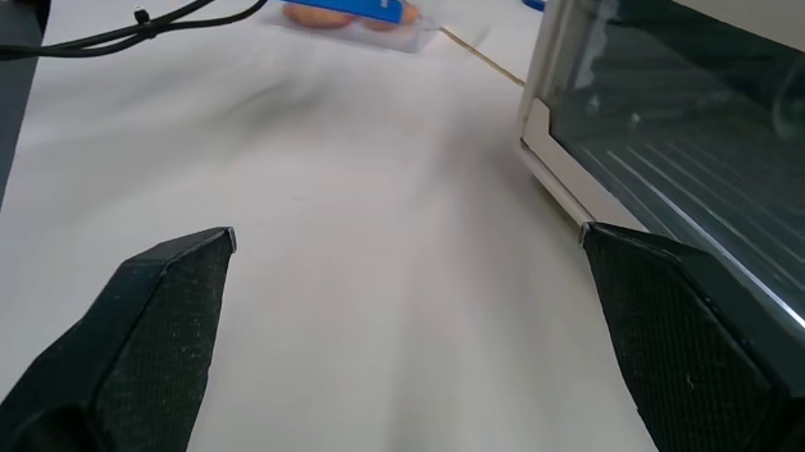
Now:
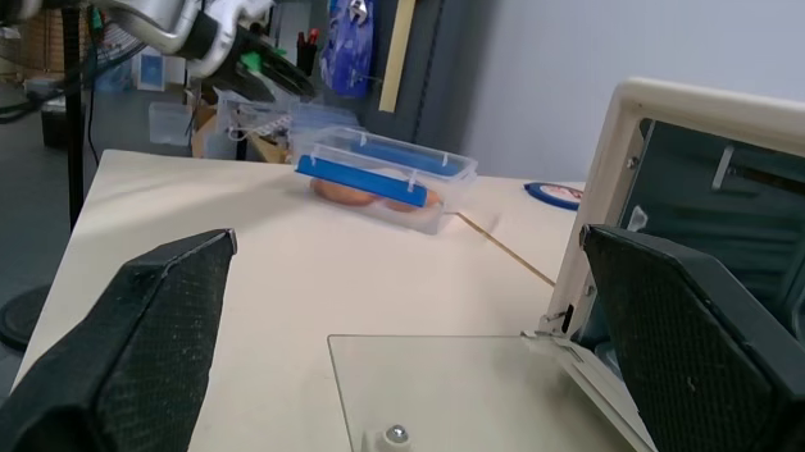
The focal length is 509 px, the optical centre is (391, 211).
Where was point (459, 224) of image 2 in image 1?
[443, 40]
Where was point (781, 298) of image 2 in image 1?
[765, 84]
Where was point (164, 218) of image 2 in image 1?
[131, 60]
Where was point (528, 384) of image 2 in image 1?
[499, 189]
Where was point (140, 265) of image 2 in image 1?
on the gripper
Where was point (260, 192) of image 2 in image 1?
[231, 25]
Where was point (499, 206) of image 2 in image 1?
[488, 19]
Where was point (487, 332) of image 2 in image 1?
[463, 144]
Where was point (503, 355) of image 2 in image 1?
[477, 164]
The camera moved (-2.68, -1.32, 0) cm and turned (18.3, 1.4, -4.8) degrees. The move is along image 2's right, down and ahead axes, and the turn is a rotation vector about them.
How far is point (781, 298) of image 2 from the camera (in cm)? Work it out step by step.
In image 1: (765, 84)
Lens distortion: small
Without the rotation = (765, 84) rotated by (-18.3, -1.4, 4.8) degrees = (742, 280)
Disparity in x = 742 - 781 = -39 px
Pixels from centre = 742 - 391 = 351 px
Depth = (focal length * move right - pixels from centre * move ahead) / disparity = (509 * (-2.68) - 351 * 0) / (-39) = (-1364.12 - 0) / (-39) = -1364.12 / (-39) = 35.0 cm
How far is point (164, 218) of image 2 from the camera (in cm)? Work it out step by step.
In image 1: (131, 60)
Lens distortion: small
Without the rotation = (131, 60) rotated by (-18.3, -1.4, 4.8) degrees = (134, 205)
Disparity in x = 134 - 164 = -30 px
Pixels from centre = 134 - 391 = -257 px
Depth = (focal length * move right - pixels from centre * move ahead) / disparity = (509 * (-2.68) - (-257) * 0) / (-30) = (-1364.12 - 0) / (-30) = -1364.12 / (-30) = 45.5 cm
